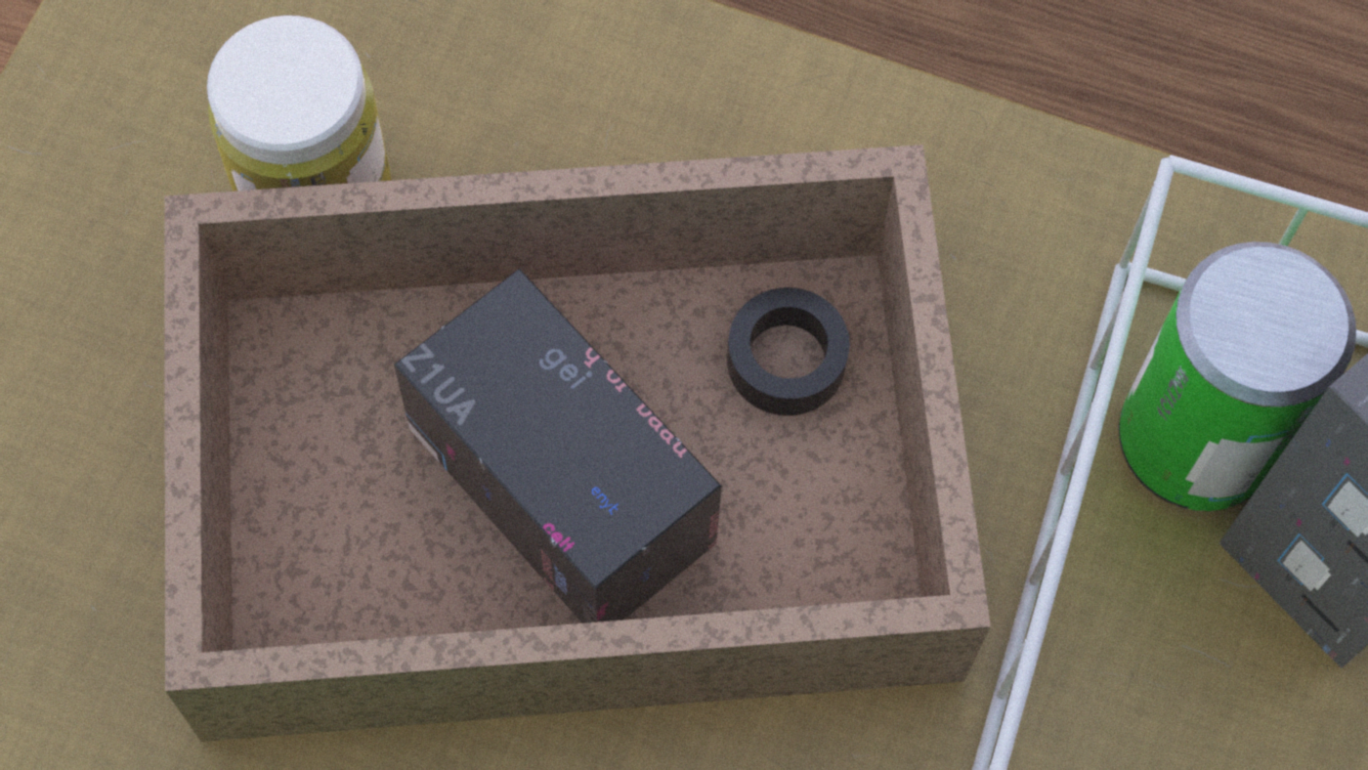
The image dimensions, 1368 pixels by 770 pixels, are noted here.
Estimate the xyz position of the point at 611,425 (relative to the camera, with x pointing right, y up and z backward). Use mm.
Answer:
(-28, -15, -896)

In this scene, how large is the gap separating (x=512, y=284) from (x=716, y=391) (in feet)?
0.354

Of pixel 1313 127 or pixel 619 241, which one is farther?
pixel 1313 127

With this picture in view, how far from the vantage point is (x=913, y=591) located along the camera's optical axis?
3.102 ft

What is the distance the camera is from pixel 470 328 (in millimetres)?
911

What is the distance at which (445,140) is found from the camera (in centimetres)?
102.3

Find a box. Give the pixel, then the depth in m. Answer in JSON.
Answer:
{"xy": [559, 451], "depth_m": 0.892}

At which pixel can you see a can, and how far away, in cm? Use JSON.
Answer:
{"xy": [1234, 374], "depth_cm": 85.4}

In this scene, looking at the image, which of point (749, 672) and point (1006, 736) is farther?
point (749, 672)

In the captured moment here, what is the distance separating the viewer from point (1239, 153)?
5.842ft

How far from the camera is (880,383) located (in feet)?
3.215

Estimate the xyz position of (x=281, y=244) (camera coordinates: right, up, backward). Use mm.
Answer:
(-161, 56, -946)

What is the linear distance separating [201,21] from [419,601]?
0.289 m

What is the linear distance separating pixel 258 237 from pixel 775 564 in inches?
9.59

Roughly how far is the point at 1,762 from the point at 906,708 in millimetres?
352

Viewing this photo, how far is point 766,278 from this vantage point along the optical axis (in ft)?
3.272

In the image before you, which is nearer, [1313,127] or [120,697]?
[120,697]

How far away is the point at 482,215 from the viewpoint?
0.937 m

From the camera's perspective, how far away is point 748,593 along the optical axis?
0.944m
